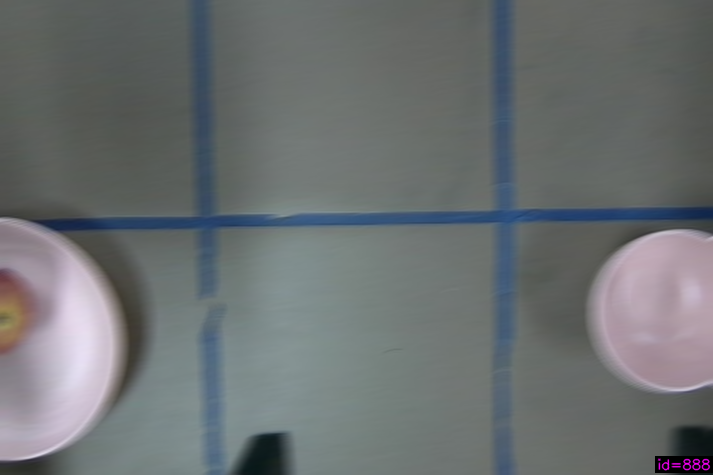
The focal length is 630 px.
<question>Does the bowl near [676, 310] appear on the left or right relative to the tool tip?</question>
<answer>Right.</answer>
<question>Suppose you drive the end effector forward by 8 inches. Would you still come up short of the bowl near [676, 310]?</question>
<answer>Yes.</answer>
